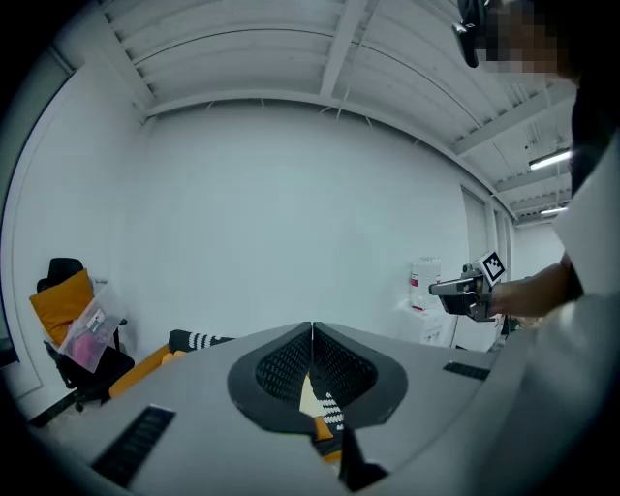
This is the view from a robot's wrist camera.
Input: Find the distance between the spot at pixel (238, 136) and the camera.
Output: 105.6 cm
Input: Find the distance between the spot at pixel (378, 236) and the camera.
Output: 119.4 cm
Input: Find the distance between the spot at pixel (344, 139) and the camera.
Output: 123.1 cm
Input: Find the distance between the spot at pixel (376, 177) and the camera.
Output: 124.9 cm
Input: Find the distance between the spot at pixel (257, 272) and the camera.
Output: 100.7 cm
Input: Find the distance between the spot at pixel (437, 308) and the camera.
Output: 97.2 cm
